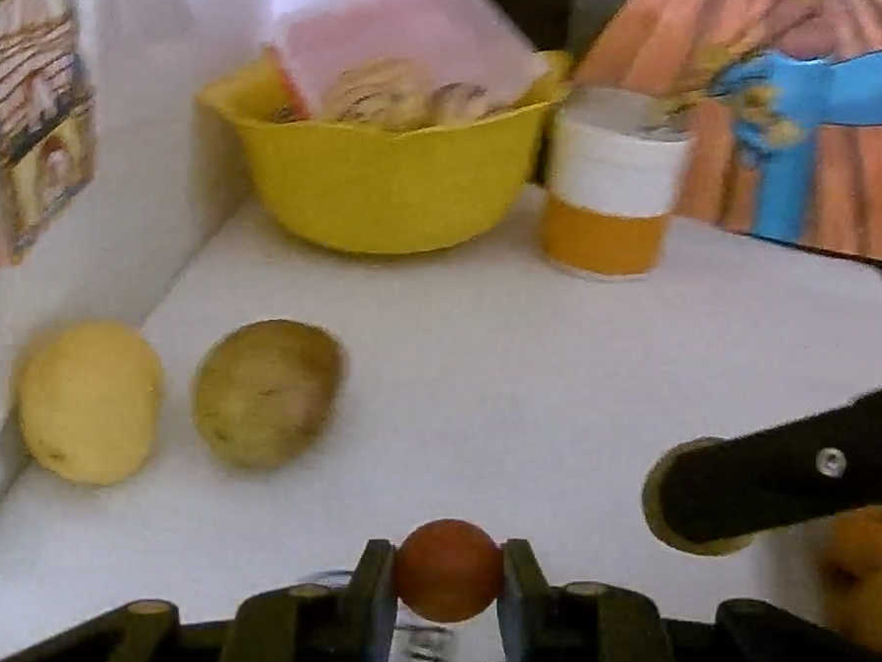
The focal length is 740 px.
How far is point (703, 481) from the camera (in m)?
0.121
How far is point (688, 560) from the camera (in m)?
0.251
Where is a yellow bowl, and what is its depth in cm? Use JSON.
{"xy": [354, 188], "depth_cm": 36.7}
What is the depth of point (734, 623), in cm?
8.8
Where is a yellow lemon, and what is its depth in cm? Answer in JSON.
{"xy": [91, 385], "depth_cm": 23.4}
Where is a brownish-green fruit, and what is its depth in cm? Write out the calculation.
Position in the image: (267, 385)
Edges: (241, 466), (286, 319)
Size in pixels = sqrt((286 - 241)**2 + (466 - 319)**2) = 154 px
Physical size ~ 5.6 cm
Distance = focal length * physical size / size in pixels = 740 * 5.6 / 154 = 26.9 cm
